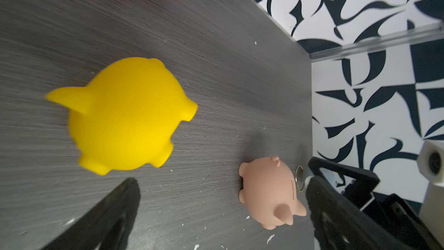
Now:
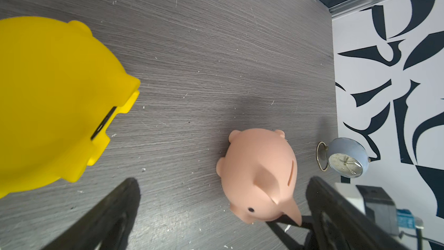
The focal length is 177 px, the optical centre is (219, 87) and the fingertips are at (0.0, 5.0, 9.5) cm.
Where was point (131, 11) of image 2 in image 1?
[175, 48]
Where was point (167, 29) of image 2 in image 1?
[196, 63]
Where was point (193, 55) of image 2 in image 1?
[211, 84]
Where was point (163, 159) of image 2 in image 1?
[184, 164]
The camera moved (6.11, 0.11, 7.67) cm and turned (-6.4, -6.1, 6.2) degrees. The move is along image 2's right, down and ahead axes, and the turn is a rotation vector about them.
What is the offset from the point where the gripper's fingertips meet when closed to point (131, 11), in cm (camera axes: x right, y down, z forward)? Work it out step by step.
Same point in image 1: (175, 48)
Lens distortion: small
With the camera's turn undone = (175, 48) rotated by (6.4, 6.1, -6.2) degrees = (189, 32)
Shift in x = 189 - 131 = 58 px
Pixels from centre = 189 - 219 = -30 px
Depth = (focal length × move right - pixels from centre × move ahead) / shift = (177 × 6.11 - (-30) × 7.67) / 58 = (1081.47 - (-230.1)) / 58 = 1311.57 / 58 = 22.6 cm
Right of the camera ≈ -11.3 cm
Down from the camera ≈ -9.2 cm
Offset = (right, down, depth) - fingertips = (-11.3, -9.2, 22.6) - (0.0, 5.0, 9.5) = (-11.3, -14.2, 13.1) cm
Between the fingers? no
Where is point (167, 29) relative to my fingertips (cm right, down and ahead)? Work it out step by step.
Same point in image 1: (196, 63)
Lens distortion: small
With the camera's turn undone = (196, 63) rotated by (6.4, 6.1, -6.2) degrees = (211, 44)
Shift in x = 211 - 167 = 44 px
Pixels from centre = 211 - 219 = -8 px
Depth = (focal length × move right - pixels from centre × move ahead) / shift = (177 × 6.11 - (-8) × 7.67) / 44 = (1081.47 - (-61.36)) / 44 = 1142.83 / 44 = 26.0 cm
Right of the camera ≈ -7.7 cm
Down from the camera ≈ -8.0 cm
Offset = (right, down, depth) - fingertips = (-7.7, -8.0, 26.0) - (0.0, 5.0, 9.5) = (-7.7, -13.0, 16.5) cm
Between the fingers? no
